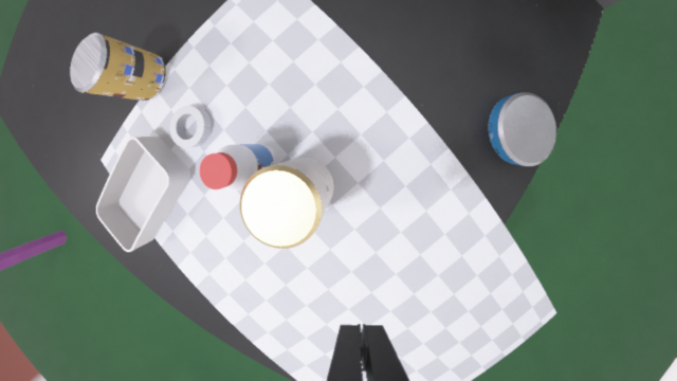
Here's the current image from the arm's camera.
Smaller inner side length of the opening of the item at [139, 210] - 0.080m
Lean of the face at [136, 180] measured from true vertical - 89°
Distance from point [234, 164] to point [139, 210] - 0.243m
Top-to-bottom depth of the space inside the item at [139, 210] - 0.047m
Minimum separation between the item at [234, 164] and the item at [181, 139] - 0.054m
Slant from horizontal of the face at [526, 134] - 0°
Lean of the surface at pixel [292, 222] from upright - 90°
